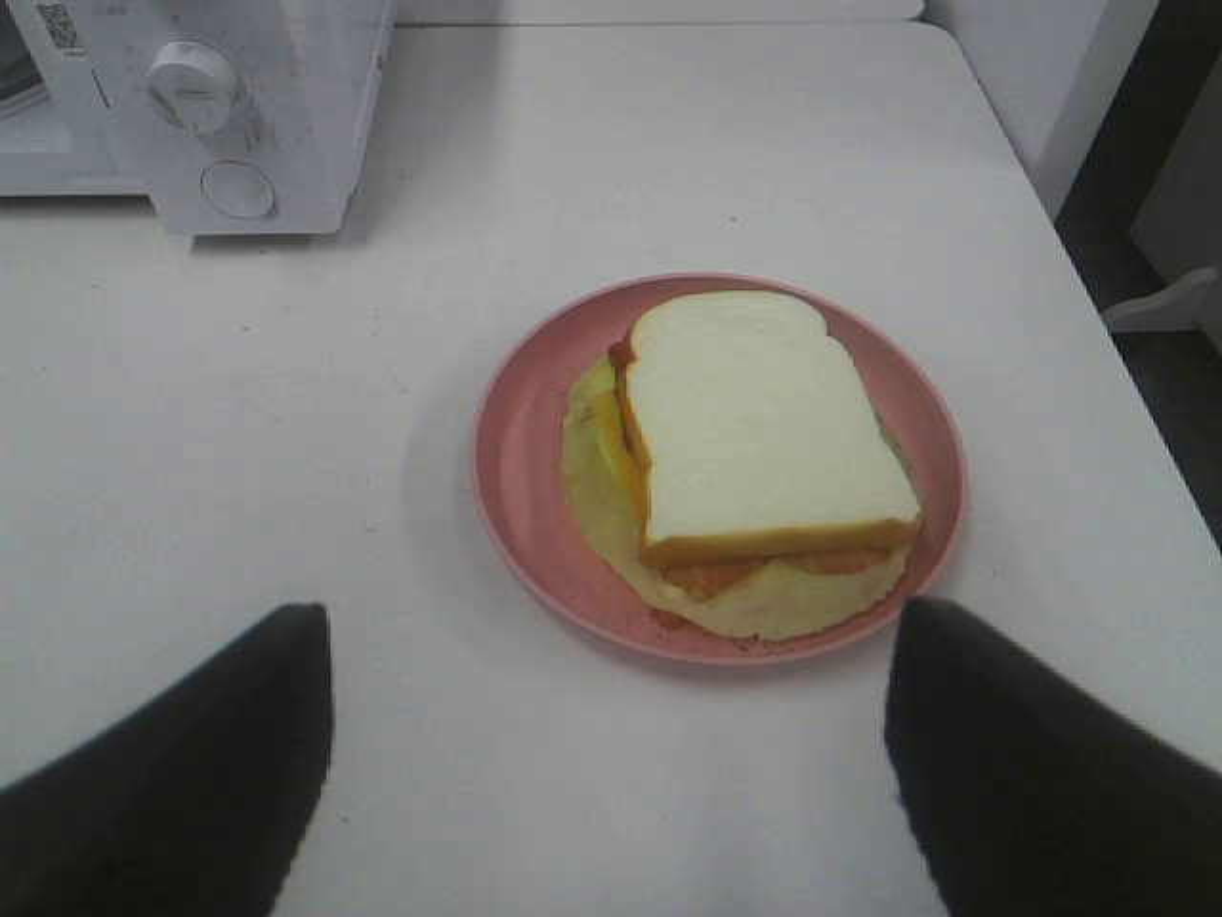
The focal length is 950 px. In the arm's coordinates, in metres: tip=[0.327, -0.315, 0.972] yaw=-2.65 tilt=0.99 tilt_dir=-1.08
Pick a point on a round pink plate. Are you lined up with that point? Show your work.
Round pink plate: pixel (520, 480)
Spot straight below the gripper: below the picture
Gap right in the picture ≈ -0.031 m
Gap up in the picture ≈ 0.180 m
Picture right, in the arm's axes = (cos(yaw), sin(yaw)) = (cos(-2.65), sin(-2.65)) = (-0.882, -0.472)
Picture up, in the arm's axes = (-sin(yaw), cos(yaw)) = (0.472, -0.882)
Move = gap right * picture right + gap up * picture up = -0.031 * (-0.882, -0.472) + 0.180 * (0.472, -0.882) = (0.112, -0.144) m
Target = tip + move = (0.327, -0.315) + (0.112, -0.144) = (0.439, -0.459) m
Distance to move = sqrt(0.112^2 + (-0.144)^2) = 0.182 m
Lined up (within 0.02 m)? 0.182 >= 0.02, so no
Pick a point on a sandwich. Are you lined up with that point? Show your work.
Sandwich: pixel (755, 430)
Spot straight below the gripper: below the picture
Gap right in the picture ≈ 0.066 m
Gap up in the picture ≈ 0.176 m
Picture right, in the arm's axes = (cos(yaw), sin(yaw)) = (cos(-2.65), sin(-2.65)) = (-0.882, -0.472)
Picture up, in the arm's axes = (-sin(yaw), cos(yaw)) = (0.472, -0.882)
Move = gap right * picture right + gap up * picture up = 0.066 * (-0.882, -0.472) + 0.176 * (0.472, -0.882) = (0.025, -0.186) m
Target = tip + move = (0.327, -0.315) + (0.025, -0.186) = (0.352, -0.501) m
Distance to move = sqrt(0.025^2 + (-0.186)^2) = 0.188 m
Lined up (within 0.02 m)? 0.188 >= 0.02, so no
